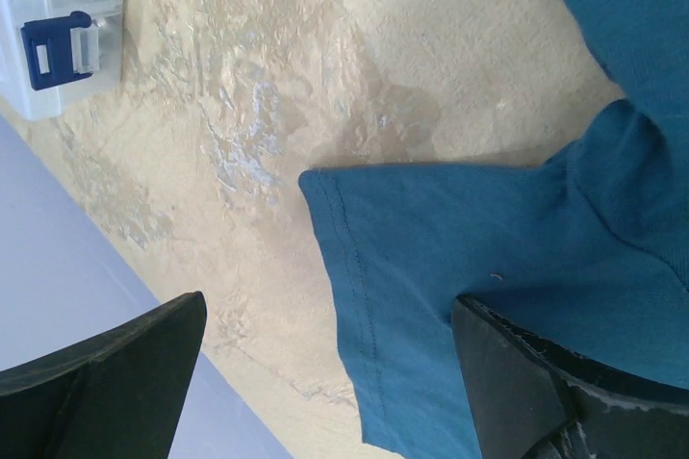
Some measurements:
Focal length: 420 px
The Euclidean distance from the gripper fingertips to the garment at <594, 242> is 8.5 centimeters.
